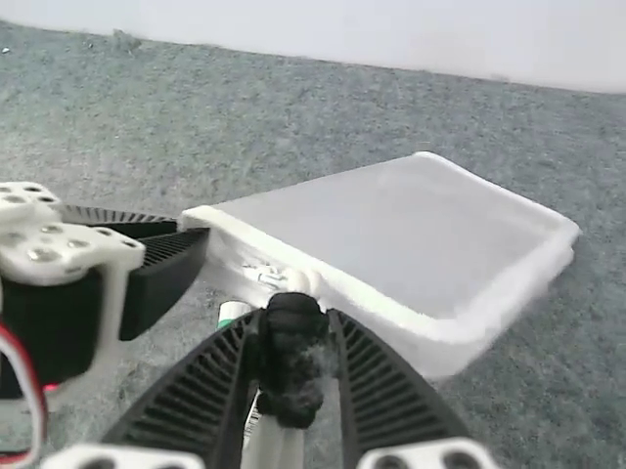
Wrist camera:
Depth of the surface at x=231, y=454 from the viewer? Roughly is fine.
The surface at x=231, y=454 has a depth from the camera of 9 centimetres.
From where the camera is, is the surface at x=602, y=320 the more distant one compared to the surface at x=285, y=409? Return a boolean.
true
Who's closer to the camera, the surface at x=156, y=132 or the surface at x=276, y=358?
In the comparison between the surface at x=156, y=132 and the surface at x=276, y=358, the closer to the camera is the surface at x=276, y=358.
